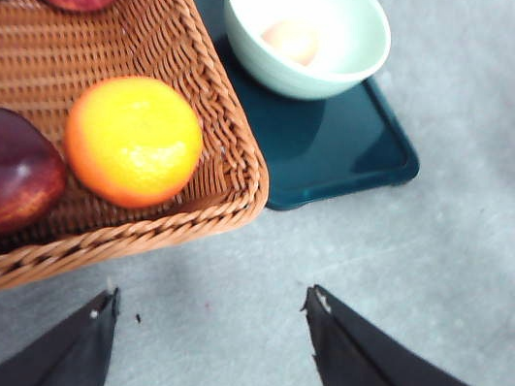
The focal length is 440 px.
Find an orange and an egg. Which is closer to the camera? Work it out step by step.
Orange: at (132, 132), depth ≈ 22.9 cm
Egg: at (294, 39), depth ≈ 37.9 cm
Depths: 22.9 < 37.9
Closer to the camera: orange
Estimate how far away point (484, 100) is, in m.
0.469
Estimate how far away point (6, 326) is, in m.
0.235
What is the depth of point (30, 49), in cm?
30.3
